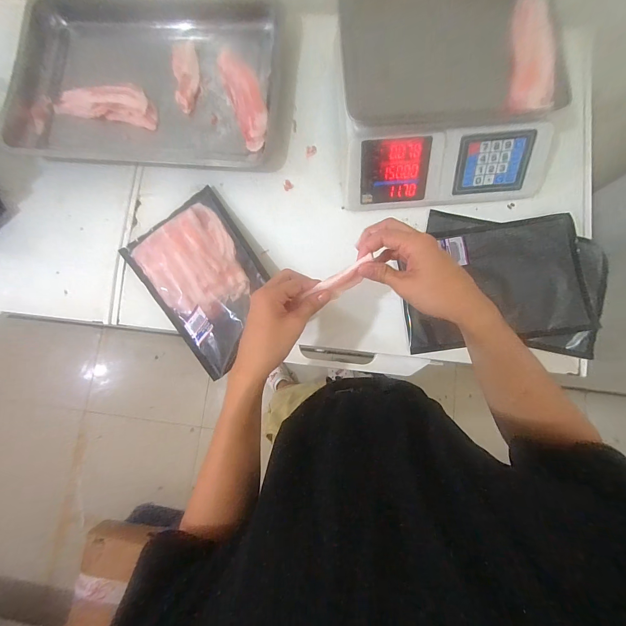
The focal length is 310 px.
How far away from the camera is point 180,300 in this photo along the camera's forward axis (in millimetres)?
538

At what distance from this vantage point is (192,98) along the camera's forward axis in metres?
0.590

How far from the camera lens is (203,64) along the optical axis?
0.599 m

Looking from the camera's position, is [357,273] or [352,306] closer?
[357,273]

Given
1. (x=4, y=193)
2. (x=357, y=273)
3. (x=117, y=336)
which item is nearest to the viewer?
(x=357, y=273)

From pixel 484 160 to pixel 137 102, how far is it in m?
0.621

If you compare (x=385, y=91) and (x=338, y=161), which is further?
(x=338, y=161)

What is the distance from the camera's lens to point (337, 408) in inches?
19.01

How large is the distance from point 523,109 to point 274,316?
0.482m

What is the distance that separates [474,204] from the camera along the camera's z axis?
0.553 m

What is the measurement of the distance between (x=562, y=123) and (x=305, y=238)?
0.501 m

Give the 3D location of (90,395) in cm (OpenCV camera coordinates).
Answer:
(-112.3, 41.5, 157.6)

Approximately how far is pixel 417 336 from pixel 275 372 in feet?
3.302

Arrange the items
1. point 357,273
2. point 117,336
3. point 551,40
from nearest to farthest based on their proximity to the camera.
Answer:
1. point 357,273
2. point 551,40
3. point 117,336

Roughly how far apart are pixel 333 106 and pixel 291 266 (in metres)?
0.308

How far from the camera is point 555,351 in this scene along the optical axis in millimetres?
528

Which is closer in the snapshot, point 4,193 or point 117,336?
point 4,193

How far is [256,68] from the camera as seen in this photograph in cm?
59.1

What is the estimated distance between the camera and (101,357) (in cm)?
157.4

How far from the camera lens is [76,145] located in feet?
1.929

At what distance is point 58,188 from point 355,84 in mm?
557

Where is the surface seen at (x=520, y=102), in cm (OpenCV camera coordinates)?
(30.7, -31.2, 46.3)

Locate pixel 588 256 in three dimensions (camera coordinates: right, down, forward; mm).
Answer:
(460, -94, 522)
